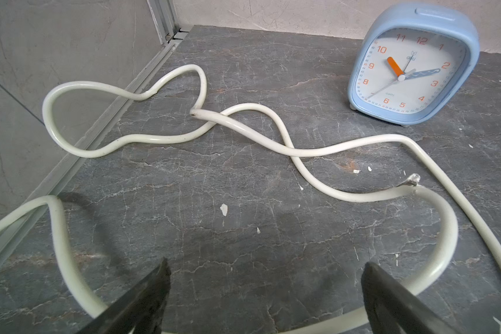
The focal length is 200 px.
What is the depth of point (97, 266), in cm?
14.4
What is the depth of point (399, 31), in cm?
17.4
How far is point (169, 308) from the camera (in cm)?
13.1
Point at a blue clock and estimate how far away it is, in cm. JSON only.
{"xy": [411, 66], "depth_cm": 18.7}
